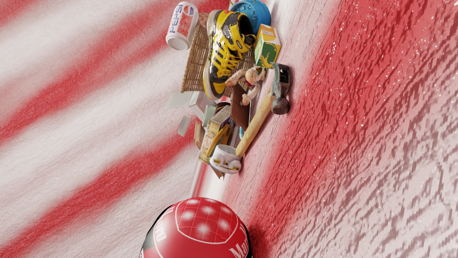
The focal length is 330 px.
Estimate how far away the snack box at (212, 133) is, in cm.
102.1
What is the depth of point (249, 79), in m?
0.793
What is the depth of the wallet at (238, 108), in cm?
87.9
